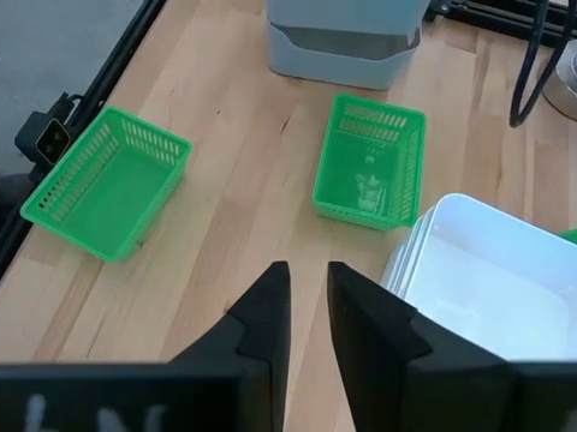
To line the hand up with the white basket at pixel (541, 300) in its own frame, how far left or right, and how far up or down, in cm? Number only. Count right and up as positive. [28.2, -17.5]
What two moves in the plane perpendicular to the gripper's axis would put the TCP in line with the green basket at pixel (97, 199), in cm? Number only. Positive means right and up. [-21.3, -8.8]
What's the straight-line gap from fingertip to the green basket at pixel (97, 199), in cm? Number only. 41.1
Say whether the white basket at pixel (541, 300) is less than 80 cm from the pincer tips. Yes.
